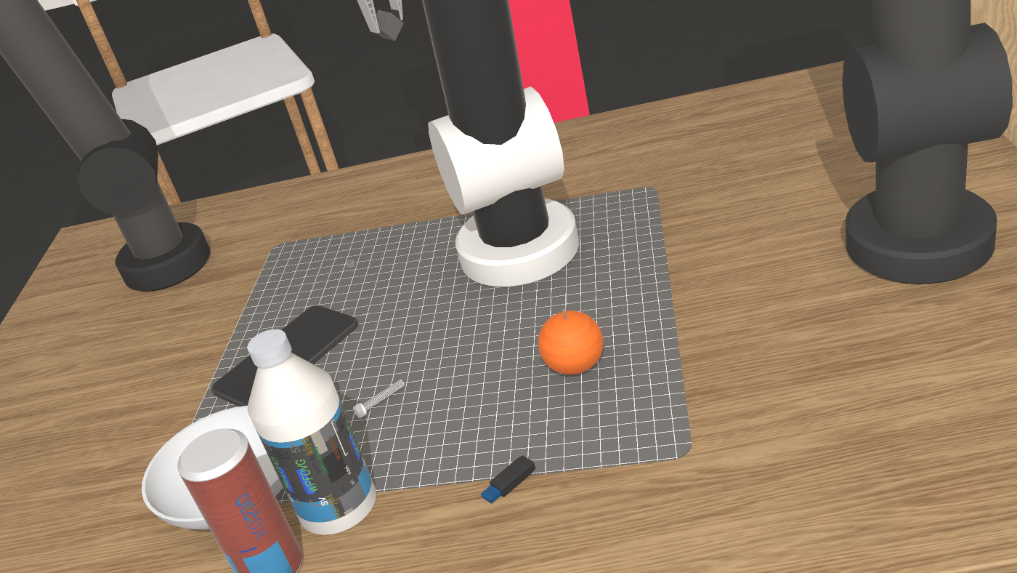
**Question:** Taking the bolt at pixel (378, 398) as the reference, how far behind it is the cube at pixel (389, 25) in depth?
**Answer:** My estimate is 46.6 cm.

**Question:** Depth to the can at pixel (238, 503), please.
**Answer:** It's roughly 73.0 cm from the lens.

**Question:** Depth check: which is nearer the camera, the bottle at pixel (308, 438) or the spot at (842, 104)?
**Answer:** Pretty sure it's the bottle at pixel (308, 438).

